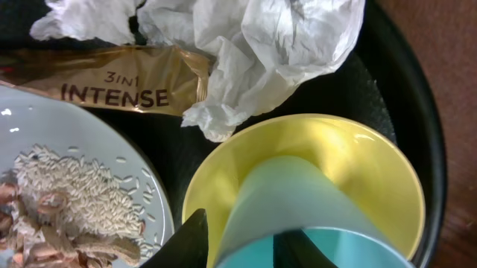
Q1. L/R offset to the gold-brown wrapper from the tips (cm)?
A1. 6.4 cm to the left

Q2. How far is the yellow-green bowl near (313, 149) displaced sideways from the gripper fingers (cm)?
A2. 4.6 cm to the right

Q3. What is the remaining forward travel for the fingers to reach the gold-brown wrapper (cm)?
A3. 5.0 cm

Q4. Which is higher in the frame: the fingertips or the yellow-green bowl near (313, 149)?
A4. the yellow-green bowl near (313, 149)

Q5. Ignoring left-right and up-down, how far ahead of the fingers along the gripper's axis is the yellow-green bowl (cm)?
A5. 5.6 cm

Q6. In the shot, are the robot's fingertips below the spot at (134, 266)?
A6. no

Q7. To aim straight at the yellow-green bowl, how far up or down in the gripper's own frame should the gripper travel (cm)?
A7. 0.2 cm up

